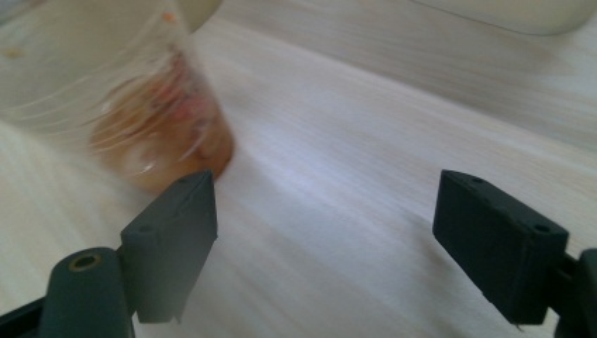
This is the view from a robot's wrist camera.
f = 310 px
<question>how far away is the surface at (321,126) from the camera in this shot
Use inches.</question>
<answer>6.2 inches, roughly.</answer>
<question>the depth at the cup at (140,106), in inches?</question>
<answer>About 4.1 inches from the camera.</answer>
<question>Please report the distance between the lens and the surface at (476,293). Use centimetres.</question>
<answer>I'd estimate 11.3 centimetres.</answer>
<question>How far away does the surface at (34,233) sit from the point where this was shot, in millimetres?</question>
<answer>About 151 millimetres from the camera.</answer>
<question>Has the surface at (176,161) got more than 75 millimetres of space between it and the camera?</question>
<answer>Yes.</answer>
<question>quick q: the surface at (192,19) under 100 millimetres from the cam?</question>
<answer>No.</answer>
